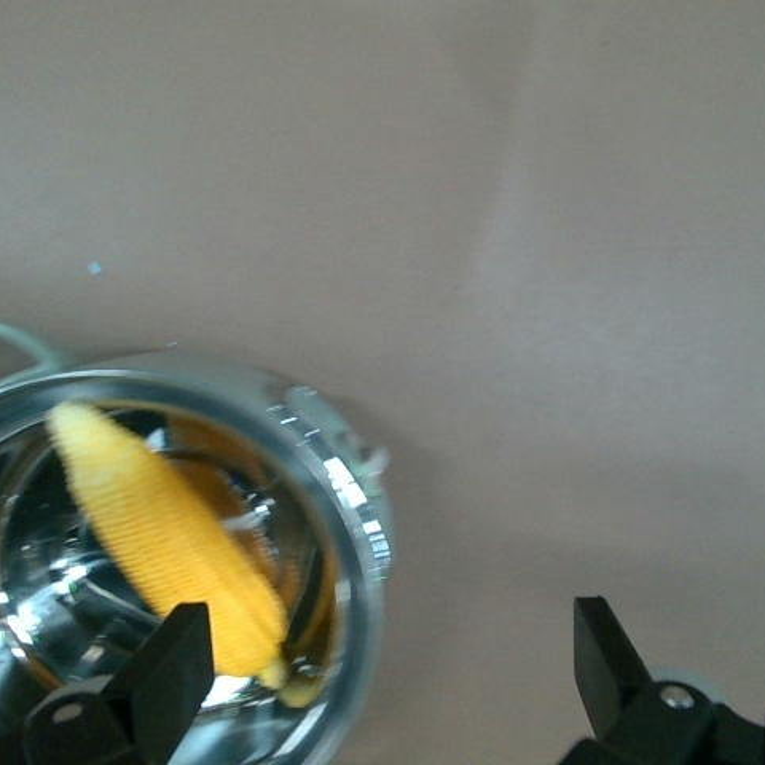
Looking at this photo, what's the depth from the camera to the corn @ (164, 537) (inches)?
~11.0 inches
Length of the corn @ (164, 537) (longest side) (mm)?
~177 millimetres
